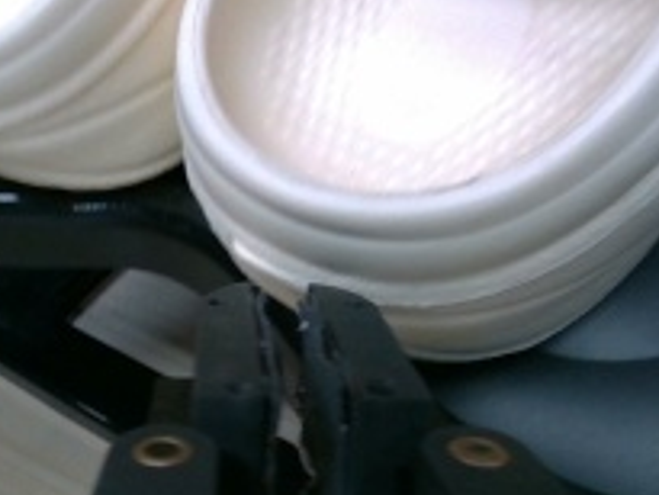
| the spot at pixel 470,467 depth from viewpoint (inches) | 2.7 |
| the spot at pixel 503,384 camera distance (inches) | 5.2 |
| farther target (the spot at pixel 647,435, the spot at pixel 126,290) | spot at pixel 126,290 |
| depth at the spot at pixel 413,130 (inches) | 4.9 |
